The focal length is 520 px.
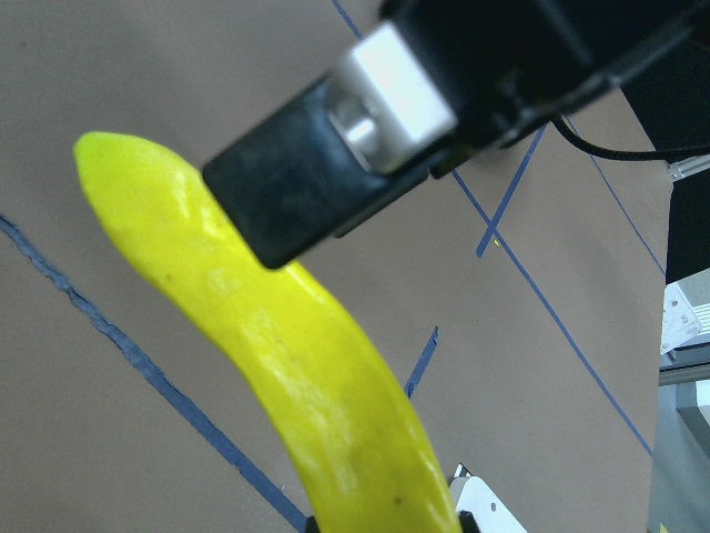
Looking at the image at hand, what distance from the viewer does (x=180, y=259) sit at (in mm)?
148

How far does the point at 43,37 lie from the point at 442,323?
37.4cm

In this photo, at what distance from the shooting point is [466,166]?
23.76 inches

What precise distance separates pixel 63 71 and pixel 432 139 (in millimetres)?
313

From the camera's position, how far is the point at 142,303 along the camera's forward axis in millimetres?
305

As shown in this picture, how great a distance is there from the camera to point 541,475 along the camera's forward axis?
0.515m

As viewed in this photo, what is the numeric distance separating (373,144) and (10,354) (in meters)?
0.245

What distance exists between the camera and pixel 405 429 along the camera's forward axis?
14.1 centimetres

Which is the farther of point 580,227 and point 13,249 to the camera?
point 580,227

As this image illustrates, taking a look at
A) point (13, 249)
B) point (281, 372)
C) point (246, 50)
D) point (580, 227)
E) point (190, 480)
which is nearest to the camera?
point (281, 372)

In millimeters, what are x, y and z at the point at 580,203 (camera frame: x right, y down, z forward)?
(348, -101, 797)

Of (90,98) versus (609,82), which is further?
(90,98)

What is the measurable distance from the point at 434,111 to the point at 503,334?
1.608ft

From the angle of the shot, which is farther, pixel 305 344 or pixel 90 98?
pixel 90 98

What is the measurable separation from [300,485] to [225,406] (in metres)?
0.073

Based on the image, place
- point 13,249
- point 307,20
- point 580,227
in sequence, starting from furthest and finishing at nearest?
point 580,227 > point 307,20 > point 13,249

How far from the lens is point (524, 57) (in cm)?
7.8

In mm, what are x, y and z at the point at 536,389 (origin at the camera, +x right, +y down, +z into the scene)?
(195, 129, 556)

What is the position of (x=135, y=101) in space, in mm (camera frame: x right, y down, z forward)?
(-146, -111, 342)

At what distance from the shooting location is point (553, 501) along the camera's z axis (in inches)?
20.26

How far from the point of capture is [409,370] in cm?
43.7

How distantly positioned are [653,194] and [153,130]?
41.75 inches

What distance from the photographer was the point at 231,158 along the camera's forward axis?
0.104 m
